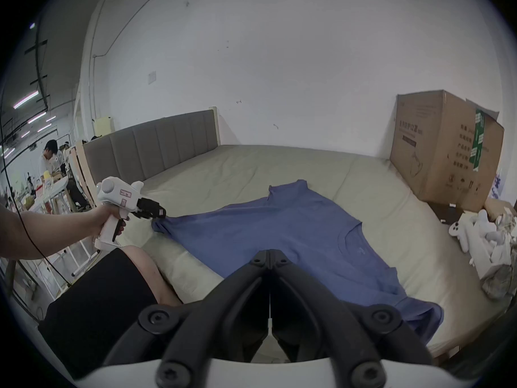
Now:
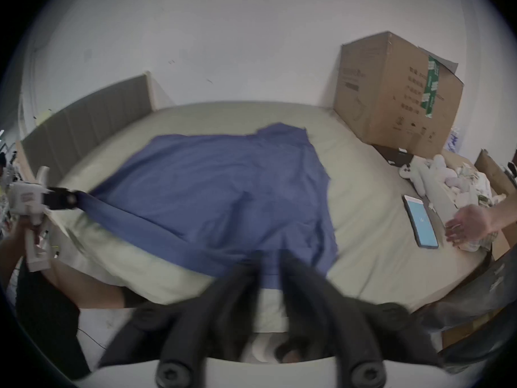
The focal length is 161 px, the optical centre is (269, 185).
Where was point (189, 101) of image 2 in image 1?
[254, 142]
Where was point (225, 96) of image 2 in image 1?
[290, 141]
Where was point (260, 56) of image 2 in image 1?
[324, 106]
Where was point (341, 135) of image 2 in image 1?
[400, 193]
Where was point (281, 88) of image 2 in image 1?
[342, 138]
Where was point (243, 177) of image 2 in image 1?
[326, 238]
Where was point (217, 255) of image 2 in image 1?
hidden
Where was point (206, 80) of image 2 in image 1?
[272, 124]
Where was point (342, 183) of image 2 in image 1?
[403, 246]
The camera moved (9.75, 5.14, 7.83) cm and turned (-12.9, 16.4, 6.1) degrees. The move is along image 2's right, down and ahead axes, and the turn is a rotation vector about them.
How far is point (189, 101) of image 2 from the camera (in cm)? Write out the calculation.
Same point in image 1: (254, 142)
Lens distortion: too large to triangulate
Depth by eye: about 110.8 cm
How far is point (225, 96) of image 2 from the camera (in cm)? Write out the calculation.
Same point in image 1: (290, 141)
Lens distortion: too large to triangulate
Depth by eye: about 108.1 cm
